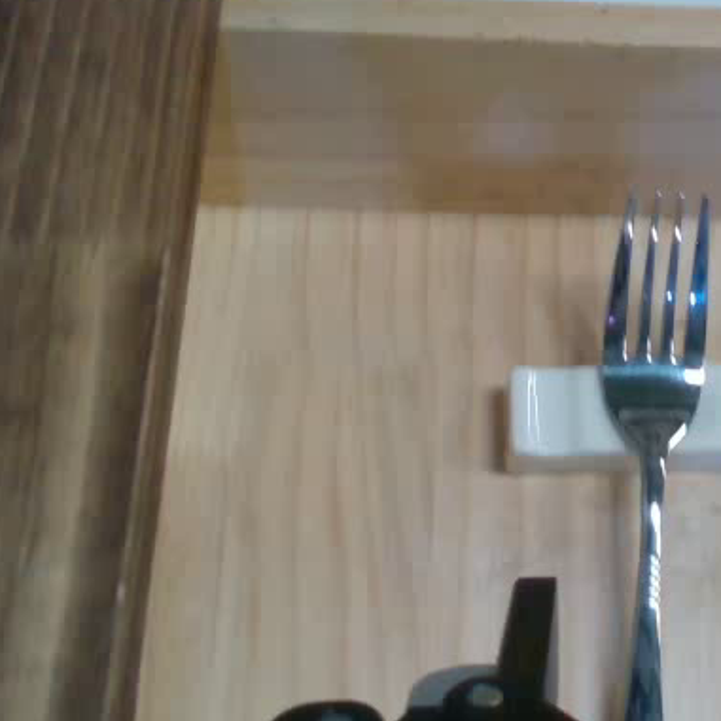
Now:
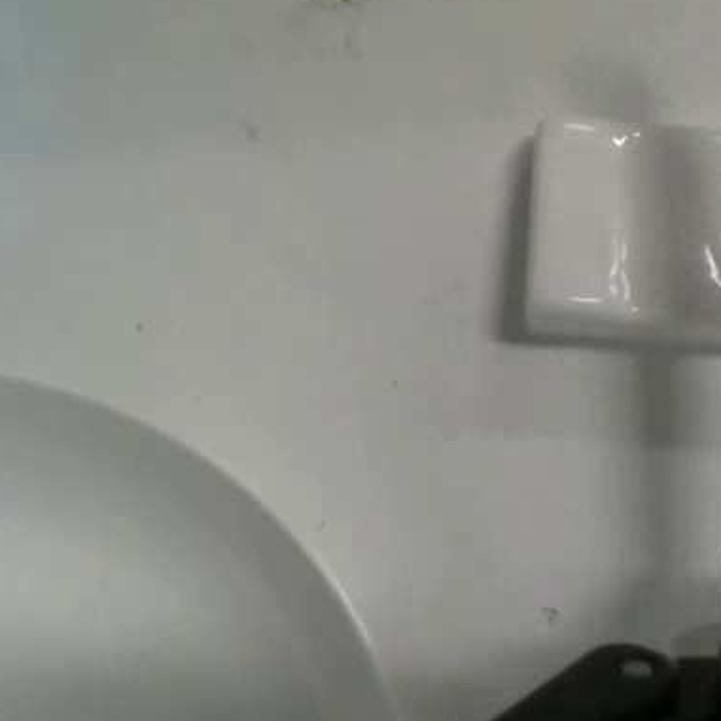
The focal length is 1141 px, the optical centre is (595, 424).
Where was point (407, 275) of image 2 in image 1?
out of view
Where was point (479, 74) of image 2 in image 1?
out of view
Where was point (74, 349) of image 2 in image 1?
out of view
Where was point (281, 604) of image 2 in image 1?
out of view
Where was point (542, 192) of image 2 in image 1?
out of view
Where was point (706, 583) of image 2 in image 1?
out of view
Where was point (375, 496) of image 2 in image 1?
out of view
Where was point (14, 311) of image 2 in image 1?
out of view
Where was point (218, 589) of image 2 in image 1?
out of view
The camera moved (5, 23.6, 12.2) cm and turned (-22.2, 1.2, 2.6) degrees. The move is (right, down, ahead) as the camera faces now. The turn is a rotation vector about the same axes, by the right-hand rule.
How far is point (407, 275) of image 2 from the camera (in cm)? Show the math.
Match in image 1: out of view, so can't triangulate
Estimated depth ≈ 24.4 cm
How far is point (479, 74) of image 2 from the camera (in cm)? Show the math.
Match in image 1: out of view, so can't triangulate
Estimated depth ≈ 24.7 cm
